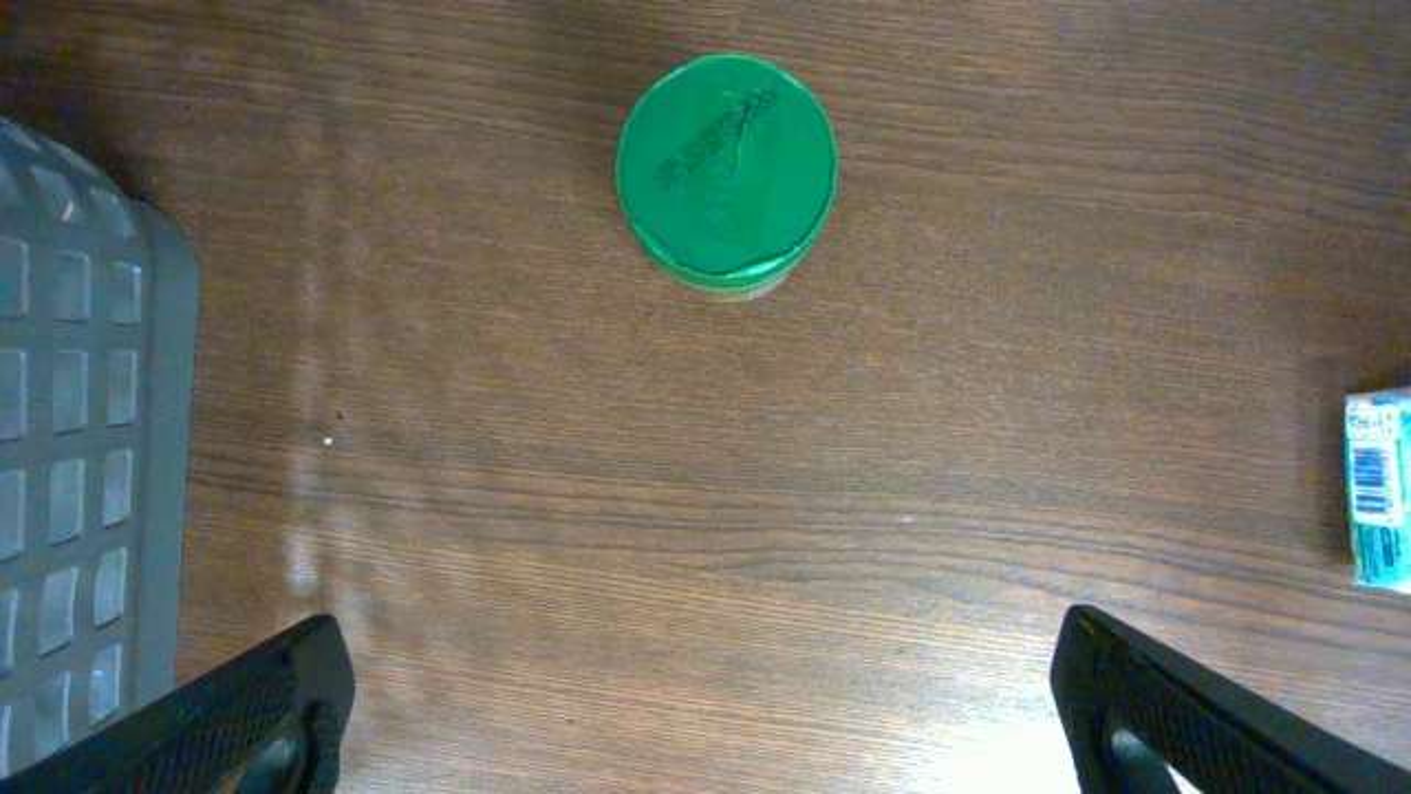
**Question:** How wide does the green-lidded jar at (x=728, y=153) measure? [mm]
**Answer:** 65 mm.

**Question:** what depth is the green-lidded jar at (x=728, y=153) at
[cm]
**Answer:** 21.0 cm.

